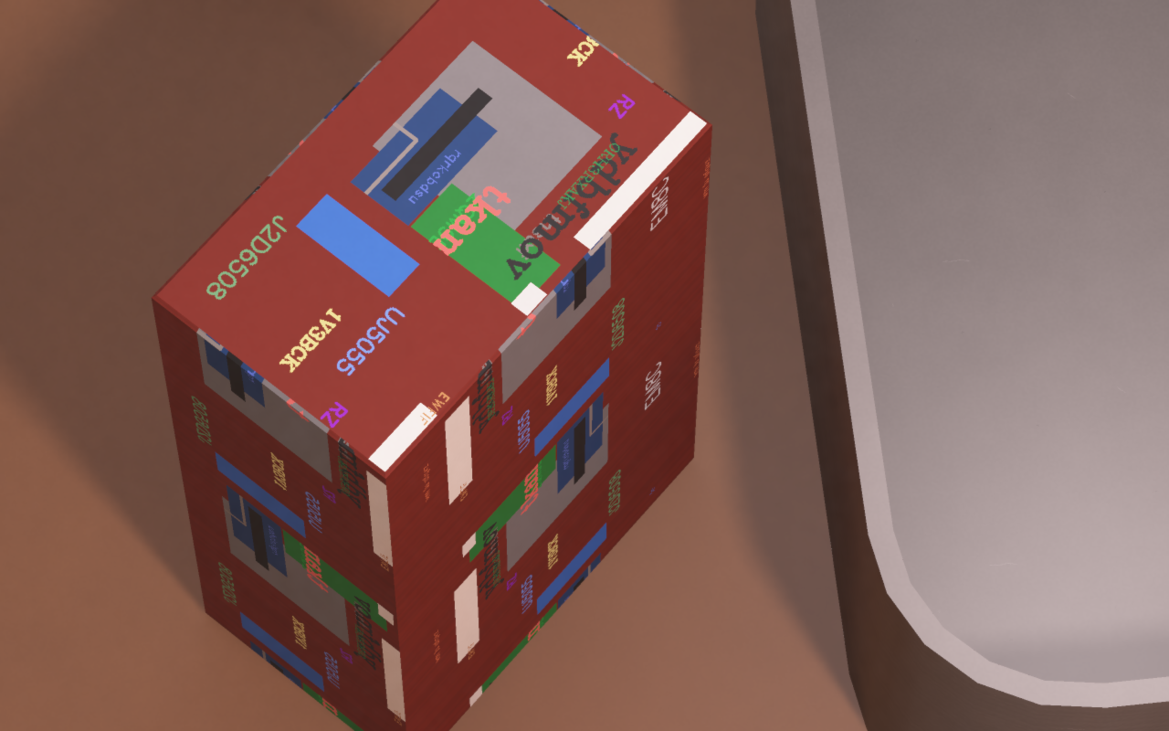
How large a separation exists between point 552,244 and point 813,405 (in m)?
0.171

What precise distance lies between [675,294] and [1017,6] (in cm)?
17.5

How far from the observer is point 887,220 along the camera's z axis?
1.157 metres

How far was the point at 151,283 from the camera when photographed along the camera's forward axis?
115.3 cm

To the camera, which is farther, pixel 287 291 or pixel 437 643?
pixel 437 643

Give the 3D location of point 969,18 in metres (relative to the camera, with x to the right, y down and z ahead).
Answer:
(0.089, -0.080, 1.178)

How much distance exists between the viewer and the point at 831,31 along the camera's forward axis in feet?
3.861

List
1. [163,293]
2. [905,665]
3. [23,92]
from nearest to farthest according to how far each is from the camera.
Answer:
[163,293]
[905,665]
[23,92]

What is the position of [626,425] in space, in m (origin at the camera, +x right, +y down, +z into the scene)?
(0.009, 0.013, 1.072)

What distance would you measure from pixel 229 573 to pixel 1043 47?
9.25 inches

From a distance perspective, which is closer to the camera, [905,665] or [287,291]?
[287,291]

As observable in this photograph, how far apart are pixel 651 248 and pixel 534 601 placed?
0.121 m

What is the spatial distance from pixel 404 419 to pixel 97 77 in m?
0.239

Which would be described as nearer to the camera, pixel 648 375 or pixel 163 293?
pixel 163 293

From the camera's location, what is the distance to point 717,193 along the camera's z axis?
1.163 metres

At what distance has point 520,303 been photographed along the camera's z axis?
0.972 meters

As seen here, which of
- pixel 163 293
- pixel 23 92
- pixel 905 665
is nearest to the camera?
pixel 163 293

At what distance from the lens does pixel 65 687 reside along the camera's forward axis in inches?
43.78

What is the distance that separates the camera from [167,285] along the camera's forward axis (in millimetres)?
973

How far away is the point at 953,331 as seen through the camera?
1145 mm

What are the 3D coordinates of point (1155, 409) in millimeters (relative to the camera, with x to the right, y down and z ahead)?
(127, 10, 1137)

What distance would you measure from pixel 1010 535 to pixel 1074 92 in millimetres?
112

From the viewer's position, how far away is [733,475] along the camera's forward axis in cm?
113.3
